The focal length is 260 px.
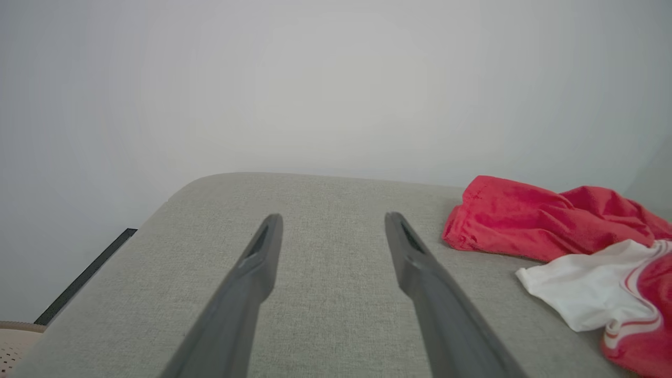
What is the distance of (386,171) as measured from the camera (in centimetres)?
58.7

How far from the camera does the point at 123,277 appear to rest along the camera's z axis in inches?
10.39

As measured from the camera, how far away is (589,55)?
45.4cm

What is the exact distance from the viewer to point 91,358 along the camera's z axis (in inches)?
7.62

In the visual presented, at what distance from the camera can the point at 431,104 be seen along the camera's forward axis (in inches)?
20.01

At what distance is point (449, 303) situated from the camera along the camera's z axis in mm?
65

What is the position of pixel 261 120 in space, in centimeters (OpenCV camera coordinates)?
(-15.3, -13.0, 54.0)

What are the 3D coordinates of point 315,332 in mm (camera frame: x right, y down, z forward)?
(-16, 126, 215)

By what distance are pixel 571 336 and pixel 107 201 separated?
982 millimetres

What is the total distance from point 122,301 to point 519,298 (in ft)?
1.26

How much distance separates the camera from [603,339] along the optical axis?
0.673 ft

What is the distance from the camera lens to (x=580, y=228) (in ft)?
0.87

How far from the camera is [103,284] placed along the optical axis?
0.844ft

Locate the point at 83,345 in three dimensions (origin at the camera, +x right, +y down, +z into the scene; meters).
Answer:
(-0.211, 0.137, 0.203)

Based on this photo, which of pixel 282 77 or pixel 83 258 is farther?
pixel 83 258

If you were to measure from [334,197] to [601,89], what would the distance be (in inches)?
22.91

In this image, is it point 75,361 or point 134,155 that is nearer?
point 75,361

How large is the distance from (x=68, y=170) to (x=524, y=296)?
0.91 metres

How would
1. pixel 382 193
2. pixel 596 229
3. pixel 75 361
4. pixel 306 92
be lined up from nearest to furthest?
pixel 75 361
pixel 596 229
pixel 382 193
pixel 306 92

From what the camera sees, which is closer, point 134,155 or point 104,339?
point 104,339

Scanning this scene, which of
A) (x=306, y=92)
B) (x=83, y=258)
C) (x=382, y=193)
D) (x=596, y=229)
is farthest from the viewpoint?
(x=83, y=258)

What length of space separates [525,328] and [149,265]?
0.38 metres

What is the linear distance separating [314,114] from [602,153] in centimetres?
66.0
